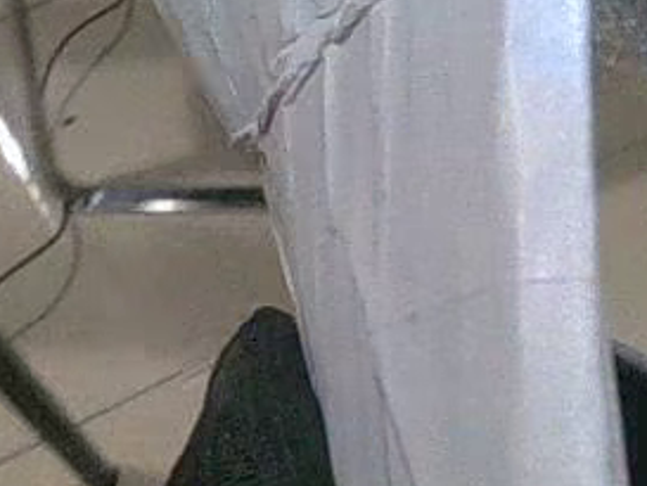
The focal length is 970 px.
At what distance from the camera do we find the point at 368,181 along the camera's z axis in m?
0.071

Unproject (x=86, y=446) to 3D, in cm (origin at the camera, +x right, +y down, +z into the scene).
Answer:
(-18.7, 16.2, 74.7)

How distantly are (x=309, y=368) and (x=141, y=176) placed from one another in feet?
3.068

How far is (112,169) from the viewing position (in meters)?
0.994

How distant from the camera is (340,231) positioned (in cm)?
7.2

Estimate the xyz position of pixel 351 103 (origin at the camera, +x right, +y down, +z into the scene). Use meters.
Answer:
(0.002, -0.011, 0.075)

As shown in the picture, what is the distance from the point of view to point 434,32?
6.7 cm

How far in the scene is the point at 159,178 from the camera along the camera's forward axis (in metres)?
0.984

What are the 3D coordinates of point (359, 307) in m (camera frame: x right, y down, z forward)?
(0.002, 0.004, 0.066)

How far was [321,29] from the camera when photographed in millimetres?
82

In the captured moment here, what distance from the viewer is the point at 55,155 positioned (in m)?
1.009

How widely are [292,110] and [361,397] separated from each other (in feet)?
0.101

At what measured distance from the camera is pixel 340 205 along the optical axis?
0.073 m

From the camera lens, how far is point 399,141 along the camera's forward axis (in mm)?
68
